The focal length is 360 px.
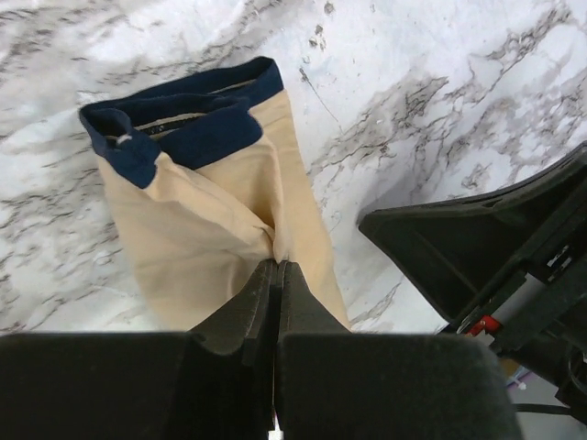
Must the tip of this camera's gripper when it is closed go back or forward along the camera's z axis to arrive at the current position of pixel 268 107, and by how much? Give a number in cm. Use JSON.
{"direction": "forward", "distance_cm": 2.0}

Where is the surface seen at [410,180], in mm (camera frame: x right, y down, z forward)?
(78, -31, 248)

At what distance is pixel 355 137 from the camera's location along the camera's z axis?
0.701ft

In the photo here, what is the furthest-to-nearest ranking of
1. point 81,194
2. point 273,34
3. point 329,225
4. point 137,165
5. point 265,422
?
point 329,225 > point 273,34 > point 81,194 > point 137,165 > point 265,422

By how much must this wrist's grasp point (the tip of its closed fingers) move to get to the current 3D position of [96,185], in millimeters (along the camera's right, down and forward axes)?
(-79, -36, 5)

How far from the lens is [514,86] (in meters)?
0.274

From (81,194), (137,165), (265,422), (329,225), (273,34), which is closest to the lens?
(265,422)

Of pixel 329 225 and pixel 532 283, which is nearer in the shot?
pixel 532 283

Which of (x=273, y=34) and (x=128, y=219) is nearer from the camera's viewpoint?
(x=128, y=219)

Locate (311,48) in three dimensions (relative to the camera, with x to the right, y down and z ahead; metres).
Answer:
(0.008, -0.091, 0.184)

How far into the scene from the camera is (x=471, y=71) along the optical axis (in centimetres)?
24.7

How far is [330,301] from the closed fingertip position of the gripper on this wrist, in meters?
0.091

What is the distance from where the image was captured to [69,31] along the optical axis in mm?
134

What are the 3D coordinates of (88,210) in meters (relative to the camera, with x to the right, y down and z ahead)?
(-0.090, -0.006, 0.155)

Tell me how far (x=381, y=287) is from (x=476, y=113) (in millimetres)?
146

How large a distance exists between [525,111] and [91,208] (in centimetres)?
31.9

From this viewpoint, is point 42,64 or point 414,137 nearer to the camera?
point 42,64

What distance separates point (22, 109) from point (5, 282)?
0.071 meters

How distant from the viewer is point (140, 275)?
0.539 feet

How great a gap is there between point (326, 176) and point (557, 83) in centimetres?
24.1

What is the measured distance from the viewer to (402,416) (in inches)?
1.14

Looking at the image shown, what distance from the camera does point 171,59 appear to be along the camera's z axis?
0.505 ft

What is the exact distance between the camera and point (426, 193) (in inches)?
10.25

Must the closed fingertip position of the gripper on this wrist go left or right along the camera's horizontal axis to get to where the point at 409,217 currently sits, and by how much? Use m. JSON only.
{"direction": "right", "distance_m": 0.071}

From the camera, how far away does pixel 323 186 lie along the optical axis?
213 mm

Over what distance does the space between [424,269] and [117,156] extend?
0.539ft
